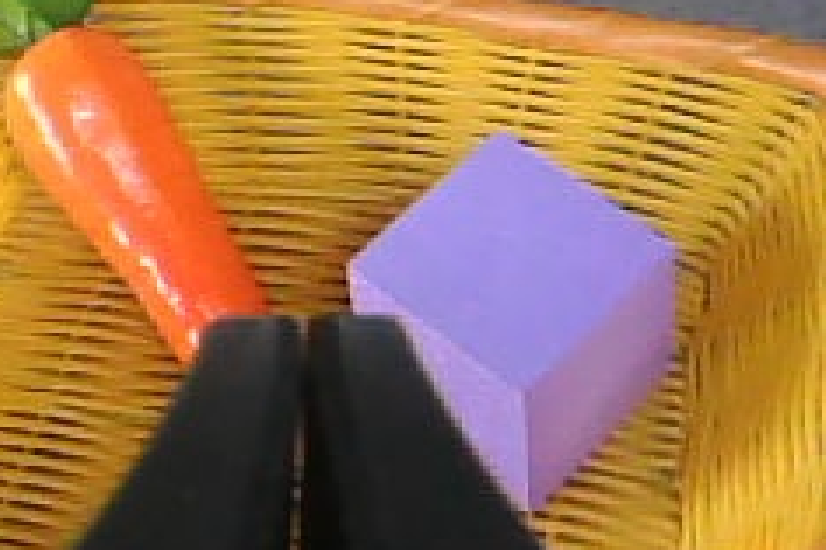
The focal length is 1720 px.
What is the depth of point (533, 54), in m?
0.493
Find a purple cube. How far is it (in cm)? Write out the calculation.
Pixel: (533, 292)
Edge pixels: (421, 199), (629, 407)
Size in the image = sqrt((629 - 421)**2 + (407 - 199)**2) = 294 px
Actual size ~ 7.8 cm
Depth = focal length * actual size / size in the image = 1720 * 7.8 / 294 = 45.6 cm
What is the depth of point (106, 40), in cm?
49.6
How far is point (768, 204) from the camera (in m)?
0.486
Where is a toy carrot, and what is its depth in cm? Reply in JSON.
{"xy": [89, 124], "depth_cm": 48.0}
